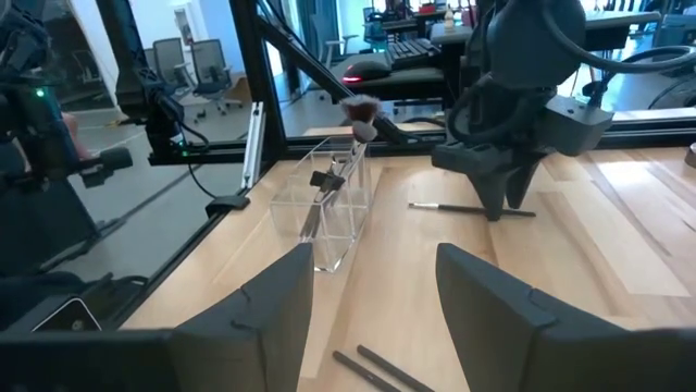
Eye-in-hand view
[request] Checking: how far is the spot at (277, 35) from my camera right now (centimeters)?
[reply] 53.9
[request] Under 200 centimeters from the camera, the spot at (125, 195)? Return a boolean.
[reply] False
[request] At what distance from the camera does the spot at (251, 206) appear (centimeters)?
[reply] 49.7
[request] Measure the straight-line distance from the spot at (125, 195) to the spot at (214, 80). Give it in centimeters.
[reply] 220.4
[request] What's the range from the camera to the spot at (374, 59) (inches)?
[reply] 39.4
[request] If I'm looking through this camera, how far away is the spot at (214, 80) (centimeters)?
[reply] 430.0
